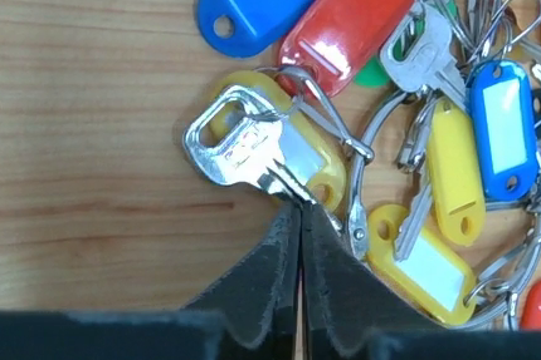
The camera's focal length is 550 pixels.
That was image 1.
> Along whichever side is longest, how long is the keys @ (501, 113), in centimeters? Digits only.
4.7
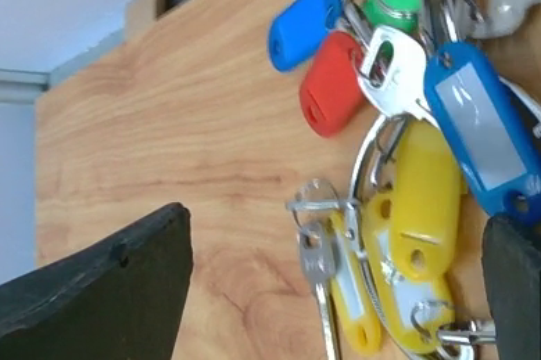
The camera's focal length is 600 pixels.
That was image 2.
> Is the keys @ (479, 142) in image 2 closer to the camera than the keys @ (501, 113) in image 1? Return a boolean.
True
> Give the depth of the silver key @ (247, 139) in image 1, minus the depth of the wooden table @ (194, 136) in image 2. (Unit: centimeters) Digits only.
-15.8
